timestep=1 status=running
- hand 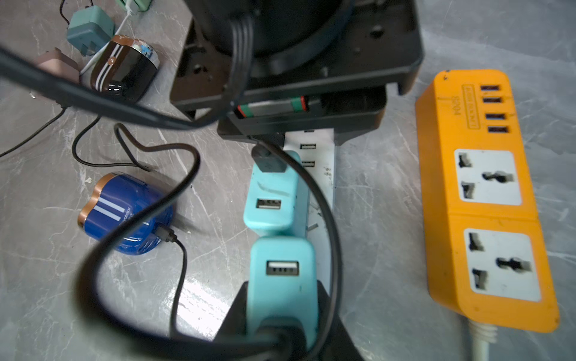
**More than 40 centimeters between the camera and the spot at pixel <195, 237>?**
no

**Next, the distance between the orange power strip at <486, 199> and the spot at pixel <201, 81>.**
Straight line: 17.8 centimeters.

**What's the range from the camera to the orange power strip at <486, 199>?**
I'd estimate 12.8 centimeters.

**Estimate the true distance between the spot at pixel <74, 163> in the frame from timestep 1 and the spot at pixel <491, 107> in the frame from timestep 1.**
~39.5 centimeters

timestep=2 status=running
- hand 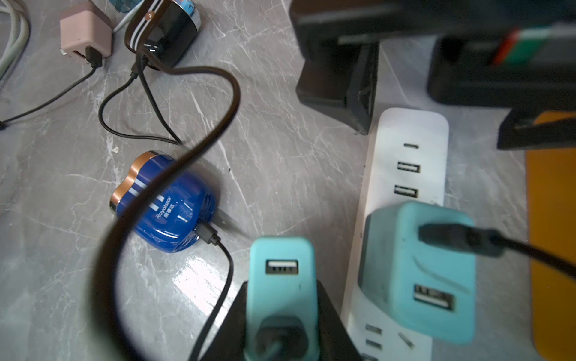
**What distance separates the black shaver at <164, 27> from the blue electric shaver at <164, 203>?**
I get 15.6 centimeters.

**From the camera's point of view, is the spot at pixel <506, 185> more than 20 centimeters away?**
no

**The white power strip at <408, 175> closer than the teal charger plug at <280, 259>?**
no

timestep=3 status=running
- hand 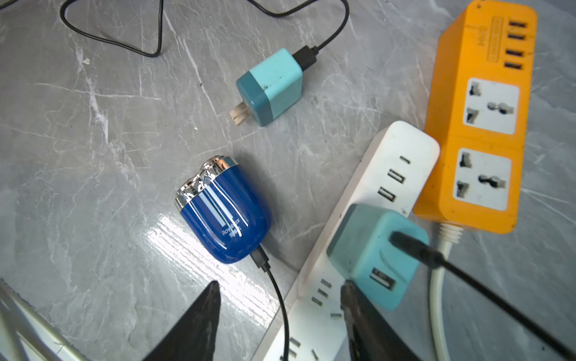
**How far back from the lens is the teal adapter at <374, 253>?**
Depth: 9.8 centimeters.

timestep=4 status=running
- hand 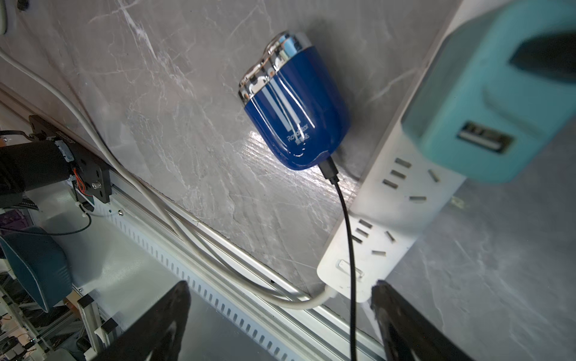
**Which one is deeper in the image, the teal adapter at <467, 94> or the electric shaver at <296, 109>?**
Looks like the electric shaver.

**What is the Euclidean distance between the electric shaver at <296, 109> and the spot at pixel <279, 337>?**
25.6 centimeters or so.

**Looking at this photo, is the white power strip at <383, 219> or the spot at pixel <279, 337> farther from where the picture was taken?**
Farther: the spot at pixel <279, 337>

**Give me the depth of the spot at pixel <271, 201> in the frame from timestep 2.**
I'd estimate 15.7 centimeters.

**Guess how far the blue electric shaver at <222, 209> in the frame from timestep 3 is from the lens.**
Close to 14.1 centimeters.

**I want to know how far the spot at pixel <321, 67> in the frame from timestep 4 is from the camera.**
Roughly 11.3 centimeters from the viewpoint.

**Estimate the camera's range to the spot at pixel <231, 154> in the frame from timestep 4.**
That's 18.9 centimeters.

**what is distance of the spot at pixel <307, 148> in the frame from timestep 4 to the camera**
Depth: 12.1 centimeters.

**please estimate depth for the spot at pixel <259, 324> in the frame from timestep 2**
Somewhere near 7.0 centimeters.

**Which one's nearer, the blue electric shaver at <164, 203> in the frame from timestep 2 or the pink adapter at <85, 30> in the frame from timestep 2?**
The blue electric shaver.

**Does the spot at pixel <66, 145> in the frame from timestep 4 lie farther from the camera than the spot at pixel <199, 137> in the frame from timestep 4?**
yes

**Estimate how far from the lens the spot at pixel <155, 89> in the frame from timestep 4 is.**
20.5 centimeters from the camera.

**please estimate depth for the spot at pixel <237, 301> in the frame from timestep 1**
The camera is 8.1 centimeters from the spot at pixel <237, 301> in the frame from timestep 1.

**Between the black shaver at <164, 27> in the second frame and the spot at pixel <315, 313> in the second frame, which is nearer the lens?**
That's the spot at pixel <315, 313> in the second frame.

